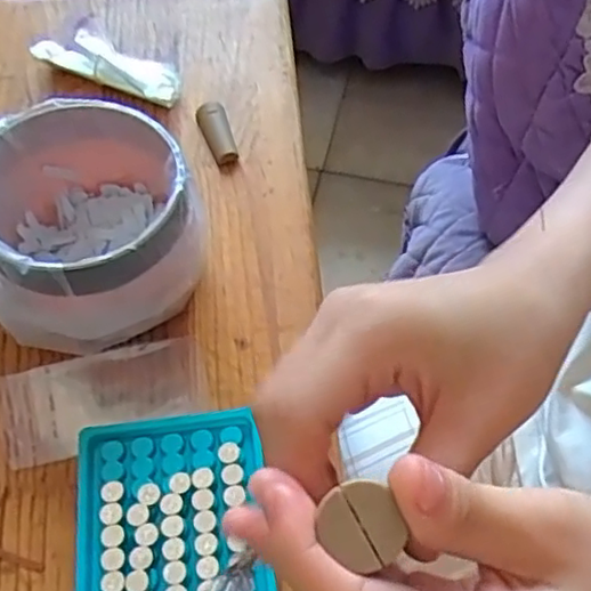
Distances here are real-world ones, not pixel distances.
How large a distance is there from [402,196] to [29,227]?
810 mm

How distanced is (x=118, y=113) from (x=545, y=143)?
0.259m

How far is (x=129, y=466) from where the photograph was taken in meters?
0.387

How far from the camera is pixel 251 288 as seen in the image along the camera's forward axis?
463mm

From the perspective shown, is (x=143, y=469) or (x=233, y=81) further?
(x=233, y=81)

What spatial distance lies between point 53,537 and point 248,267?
195mm

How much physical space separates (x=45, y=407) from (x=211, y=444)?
10.2 centimetres

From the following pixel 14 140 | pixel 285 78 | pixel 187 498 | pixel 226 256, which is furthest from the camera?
pixel 285 78

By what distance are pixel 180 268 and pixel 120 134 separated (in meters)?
0.090

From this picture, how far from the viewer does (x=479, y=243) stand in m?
0.607

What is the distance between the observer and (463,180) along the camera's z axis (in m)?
0.664

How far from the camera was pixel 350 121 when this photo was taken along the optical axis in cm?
125.8

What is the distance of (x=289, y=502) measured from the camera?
17.7cm

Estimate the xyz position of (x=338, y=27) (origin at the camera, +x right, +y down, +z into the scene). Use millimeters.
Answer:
(71, -435, 1238)

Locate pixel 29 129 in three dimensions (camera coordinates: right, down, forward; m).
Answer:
(-0.149, -0.092, 0.432)

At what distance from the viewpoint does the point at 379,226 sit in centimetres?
115.9

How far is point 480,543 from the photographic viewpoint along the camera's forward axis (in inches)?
6.96

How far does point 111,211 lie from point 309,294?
0.136 m

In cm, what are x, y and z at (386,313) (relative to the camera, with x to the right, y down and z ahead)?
(2.6, 0.5, 21.1)

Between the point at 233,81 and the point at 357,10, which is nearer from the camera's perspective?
the point at 233,81

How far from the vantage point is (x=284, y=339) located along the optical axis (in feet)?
1.461

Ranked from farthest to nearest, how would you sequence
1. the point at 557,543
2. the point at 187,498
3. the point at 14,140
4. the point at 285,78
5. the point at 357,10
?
the point at 357,10 > the point at 285,78 > the point at 14,140 > the point at 187,498 > the point at 557,543
